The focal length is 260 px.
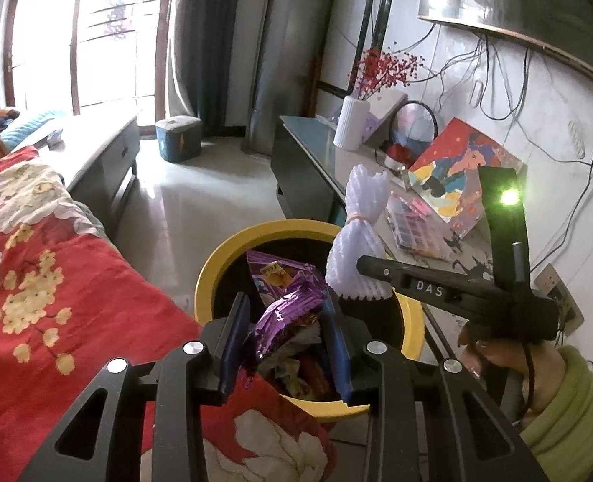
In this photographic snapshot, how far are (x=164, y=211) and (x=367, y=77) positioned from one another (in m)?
1.06

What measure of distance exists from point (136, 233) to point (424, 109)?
1.27 m

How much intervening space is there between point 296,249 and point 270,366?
19.9 cm

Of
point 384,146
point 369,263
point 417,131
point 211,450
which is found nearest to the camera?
point 211,450

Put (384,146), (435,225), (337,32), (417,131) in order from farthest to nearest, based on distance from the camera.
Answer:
(337,32)
(384,146)
(417,131)
(435,225)

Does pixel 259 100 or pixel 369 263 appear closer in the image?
pixel 369 263

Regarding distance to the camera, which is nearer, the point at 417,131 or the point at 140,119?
the point at 417,131

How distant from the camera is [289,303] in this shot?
103mm

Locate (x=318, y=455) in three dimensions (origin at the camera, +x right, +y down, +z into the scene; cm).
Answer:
(1.8, 14.6, 13.1)

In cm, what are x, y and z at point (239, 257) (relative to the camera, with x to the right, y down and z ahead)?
(-7.2, 2.1, 32.2)

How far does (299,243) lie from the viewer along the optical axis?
0.37 metres

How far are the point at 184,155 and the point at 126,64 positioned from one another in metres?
1.08

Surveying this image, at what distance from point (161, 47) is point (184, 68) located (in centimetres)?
46.0

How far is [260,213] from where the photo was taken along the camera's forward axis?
4.015 ft

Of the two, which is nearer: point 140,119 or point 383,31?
point 383,31

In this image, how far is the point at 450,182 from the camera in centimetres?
63.7

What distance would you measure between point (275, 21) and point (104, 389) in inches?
67.85

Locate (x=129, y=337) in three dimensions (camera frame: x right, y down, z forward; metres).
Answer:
(-0.111, 0.066, 0.137)

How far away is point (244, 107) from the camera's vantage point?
1744 millimetres

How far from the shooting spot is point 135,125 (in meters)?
1.07

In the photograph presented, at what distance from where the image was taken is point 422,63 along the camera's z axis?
2.090 feet

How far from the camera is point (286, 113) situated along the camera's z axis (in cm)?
157.5

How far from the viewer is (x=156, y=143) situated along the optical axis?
5.482 ft
